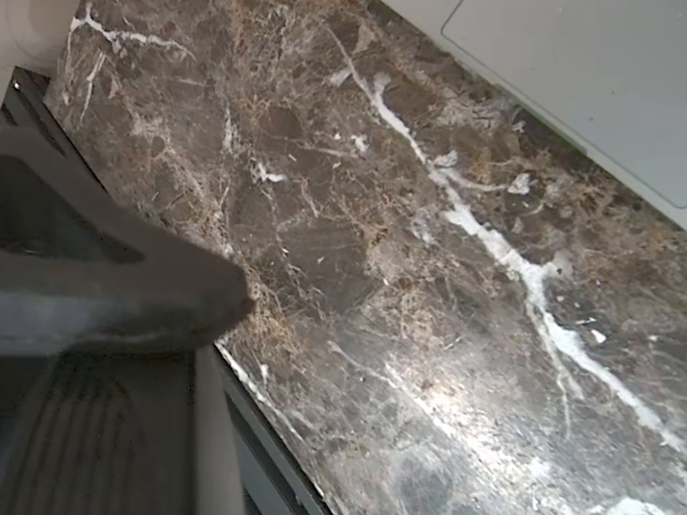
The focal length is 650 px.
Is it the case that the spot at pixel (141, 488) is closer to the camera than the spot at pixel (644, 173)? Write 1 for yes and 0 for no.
1
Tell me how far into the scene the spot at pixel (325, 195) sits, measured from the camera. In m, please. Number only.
0.387
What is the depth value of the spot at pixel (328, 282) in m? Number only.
0.382
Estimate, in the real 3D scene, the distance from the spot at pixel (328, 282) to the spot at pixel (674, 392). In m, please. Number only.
0.168
